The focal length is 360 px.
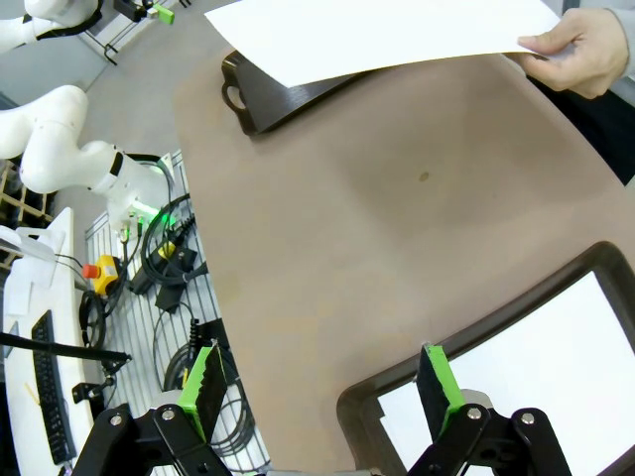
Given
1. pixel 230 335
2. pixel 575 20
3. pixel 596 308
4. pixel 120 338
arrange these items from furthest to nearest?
pixel 120 338 → pixel 230 335 → pixel 596 308 → pixel 575 20

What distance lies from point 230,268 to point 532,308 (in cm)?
42.7

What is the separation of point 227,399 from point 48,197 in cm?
335.2

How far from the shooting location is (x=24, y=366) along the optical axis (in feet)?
2.814

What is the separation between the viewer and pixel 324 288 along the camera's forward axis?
1.554 ft

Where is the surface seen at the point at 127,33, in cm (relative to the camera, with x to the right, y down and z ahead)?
(-228.9, -256.5, 328.4)

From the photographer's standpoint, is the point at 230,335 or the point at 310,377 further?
the point at 230,335

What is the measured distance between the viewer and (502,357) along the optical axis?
35.7 centimetres

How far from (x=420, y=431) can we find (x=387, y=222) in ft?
0.879

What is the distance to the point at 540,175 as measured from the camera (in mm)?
405

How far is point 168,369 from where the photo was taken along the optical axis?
686 mm

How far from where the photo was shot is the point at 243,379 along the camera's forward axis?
1.556 feet

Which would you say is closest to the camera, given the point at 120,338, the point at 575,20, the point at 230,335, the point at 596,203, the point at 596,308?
the point at 575,20

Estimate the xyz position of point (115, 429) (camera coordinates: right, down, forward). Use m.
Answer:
(-0.058, 0.052, 0.081)

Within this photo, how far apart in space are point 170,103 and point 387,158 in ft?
7.920

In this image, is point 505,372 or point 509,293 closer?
point 505,372

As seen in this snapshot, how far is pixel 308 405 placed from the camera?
42.9 cm

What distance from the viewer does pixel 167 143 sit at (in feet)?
7.176

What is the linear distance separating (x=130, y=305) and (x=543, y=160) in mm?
914

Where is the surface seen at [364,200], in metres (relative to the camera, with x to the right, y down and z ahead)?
(0.063, -0.066, 0.493)

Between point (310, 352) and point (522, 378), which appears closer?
point (522, 378)

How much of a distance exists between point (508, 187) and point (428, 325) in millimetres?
207

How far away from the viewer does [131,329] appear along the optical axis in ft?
2.571
